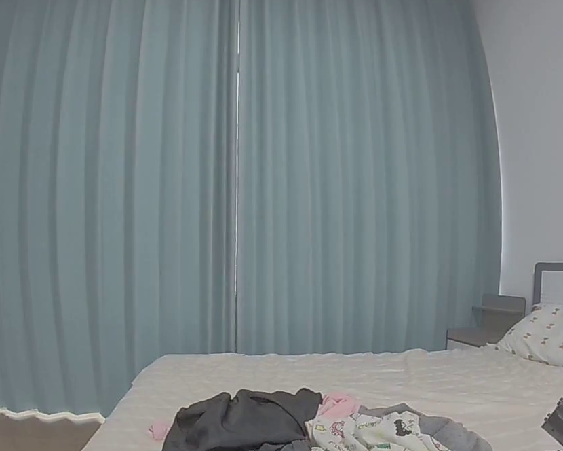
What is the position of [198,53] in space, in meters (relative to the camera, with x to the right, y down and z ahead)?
(-0.421, -0.933, 1.819)

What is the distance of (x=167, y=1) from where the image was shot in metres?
1.832

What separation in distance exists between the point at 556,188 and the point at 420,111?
87.6 cm

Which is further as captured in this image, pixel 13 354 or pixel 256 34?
pixel 256 34

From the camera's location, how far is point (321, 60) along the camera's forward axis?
6.454ft

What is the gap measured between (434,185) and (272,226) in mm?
1003

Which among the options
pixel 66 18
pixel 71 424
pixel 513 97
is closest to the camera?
pixel 71 424

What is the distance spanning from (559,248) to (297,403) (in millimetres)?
1746

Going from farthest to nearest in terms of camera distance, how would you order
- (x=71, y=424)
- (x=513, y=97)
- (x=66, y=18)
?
(x=513, y=97), (x=66, y=18), (x=71, y=424)

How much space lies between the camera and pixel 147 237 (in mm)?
1643

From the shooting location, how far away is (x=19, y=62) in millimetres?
1609

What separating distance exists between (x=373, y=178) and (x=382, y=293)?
61.8 cm

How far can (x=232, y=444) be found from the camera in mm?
486

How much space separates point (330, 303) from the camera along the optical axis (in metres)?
1.794

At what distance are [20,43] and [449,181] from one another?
8.509 ft

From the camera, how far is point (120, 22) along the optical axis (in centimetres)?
175.9

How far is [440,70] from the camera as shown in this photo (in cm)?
213.6

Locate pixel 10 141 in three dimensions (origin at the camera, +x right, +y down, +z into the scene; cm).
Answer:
(-139.0, -51.1, 155.1)

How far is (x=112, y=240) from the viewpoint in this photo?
160.7 centimetres

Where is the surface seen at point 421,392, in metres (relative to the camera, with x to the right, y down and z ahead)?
(0.435, 0.482, 0.945)

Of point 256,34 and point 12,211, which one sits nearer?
point 12,211

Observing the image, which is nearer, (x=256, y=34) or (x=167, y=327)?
(x=167, y=327)

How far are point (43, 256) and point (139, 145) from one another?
73.5 cm
